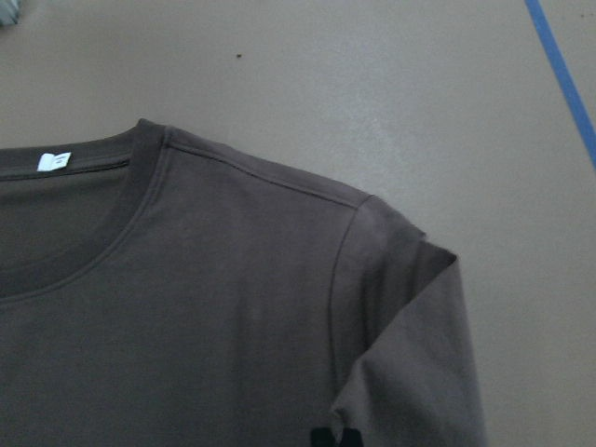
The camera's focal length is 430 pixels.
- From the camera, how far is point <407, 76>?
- approximately 11.6 inches
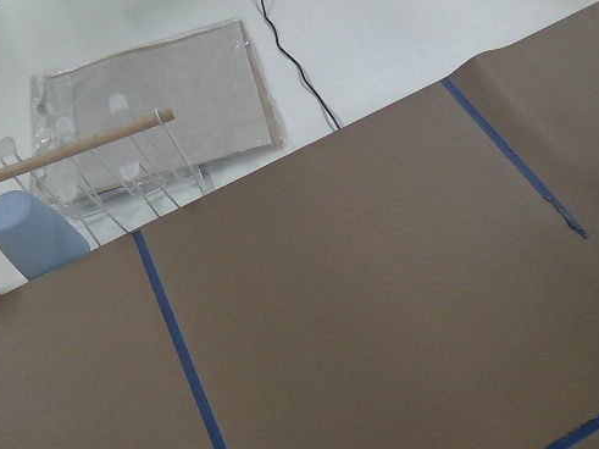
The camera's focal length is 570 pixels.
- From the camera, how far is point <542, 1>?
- approximately 33.8 inches
